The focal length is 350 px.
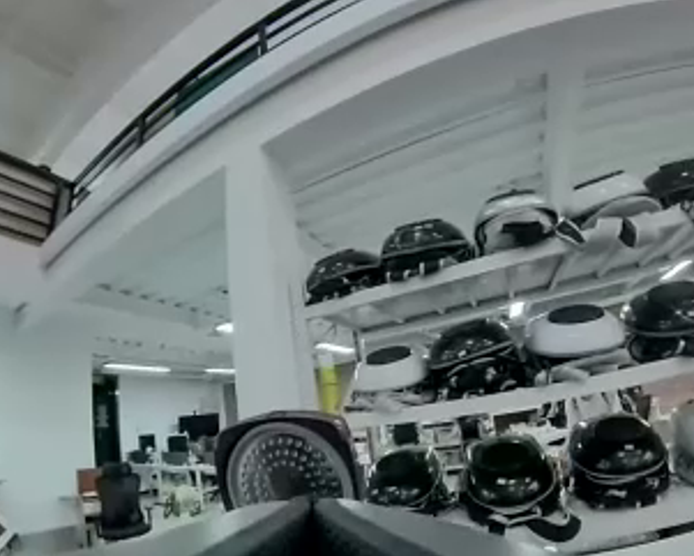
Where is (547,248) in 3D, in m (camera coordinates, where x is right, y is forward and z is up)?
(0.625, 1.034, 0.106)

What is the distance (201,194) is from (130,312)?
236.3cm

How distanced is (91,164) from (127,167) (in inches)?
61.97

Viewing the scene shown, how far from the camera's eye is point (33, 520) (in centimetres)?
247.0

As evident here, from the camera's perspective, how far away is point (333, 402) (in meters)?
1.23

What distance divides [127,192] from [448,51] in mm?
1988

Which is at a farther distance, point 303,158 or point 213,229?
point 213,229

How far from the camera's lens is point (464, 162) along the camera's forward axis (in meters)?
2.34

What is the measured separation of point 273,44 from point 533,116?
169.0 cm

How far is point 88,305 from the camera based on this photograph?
2.95 metres

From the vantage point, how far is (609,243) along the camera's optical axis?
0.92 m

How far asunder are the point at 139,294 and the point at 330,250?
216.5cm

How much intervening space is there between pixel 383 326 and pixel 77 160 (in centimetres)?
499.8

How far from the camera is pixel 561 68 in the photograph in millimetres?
1527

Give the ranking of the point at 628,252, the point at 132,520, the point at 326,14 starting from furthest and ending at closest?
the point at 132,520 → the point at 326,14 → the point at 628,252

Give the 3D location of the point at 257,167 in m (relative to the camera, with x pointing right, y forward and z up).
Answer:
(-0.396, 1.532, 0.507)

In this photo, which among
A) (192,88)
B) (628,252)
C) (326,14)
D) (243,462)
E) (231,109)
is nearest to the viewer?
(243,462)

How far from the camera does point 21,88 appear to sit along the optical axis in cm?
363.8

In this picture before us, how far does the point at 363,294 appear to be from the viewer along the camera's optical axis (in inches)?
49.37

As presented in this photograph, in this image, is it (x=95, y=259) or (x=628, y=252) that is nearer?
(x=628, y=252)

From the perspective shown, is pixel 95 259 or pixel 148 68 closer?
pixel 95 259

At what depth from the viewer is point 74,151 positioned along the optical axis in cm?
397.0

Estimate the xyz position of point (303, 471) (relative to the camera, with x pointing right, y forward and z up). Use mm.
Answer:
(-68, 512, -316)
